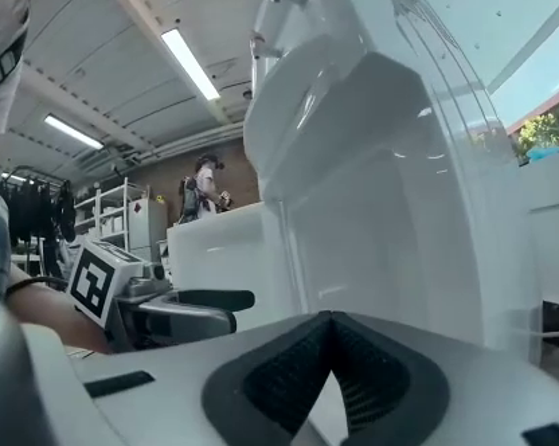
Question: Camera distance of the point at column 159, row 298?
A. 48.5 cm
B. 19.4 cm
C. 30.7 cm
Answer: B

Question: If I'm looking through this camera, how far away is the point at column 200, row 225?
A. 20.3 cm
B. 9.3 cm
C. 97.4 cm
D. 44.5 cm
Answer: D

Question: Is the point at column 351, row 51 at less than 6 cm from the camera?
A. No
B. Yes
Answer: A

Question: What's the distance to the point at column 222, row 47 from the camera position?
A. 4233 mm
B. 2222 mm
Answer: B

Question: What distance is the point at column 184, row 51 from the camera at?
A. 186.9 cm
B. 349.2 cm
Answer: A

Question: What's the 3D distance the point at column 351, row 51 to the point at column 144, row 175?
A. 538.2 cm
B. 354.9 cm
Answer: A

